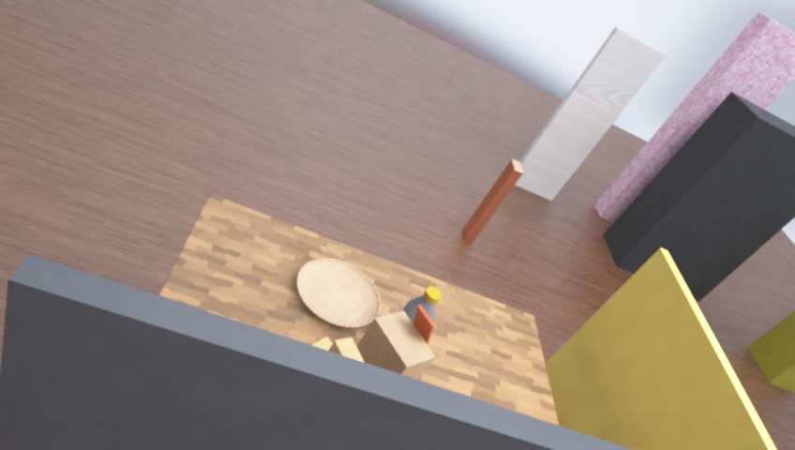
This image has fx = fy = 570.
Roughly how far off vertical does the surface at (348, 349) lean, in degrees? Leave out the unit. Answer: 90
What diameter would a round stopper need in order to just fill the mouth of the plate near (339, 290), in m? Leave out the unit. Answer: 0.17
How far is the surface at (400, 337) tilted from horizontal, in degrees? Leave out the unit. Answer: 0
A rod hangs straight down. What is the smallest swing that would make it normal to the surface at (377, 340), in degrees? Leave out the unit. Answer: 90
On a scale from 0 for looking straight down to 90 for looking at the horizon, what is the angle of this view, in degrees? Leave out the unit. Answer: 56
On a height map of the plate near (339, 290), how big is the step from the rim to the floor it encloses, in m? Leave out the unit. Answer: 0.02
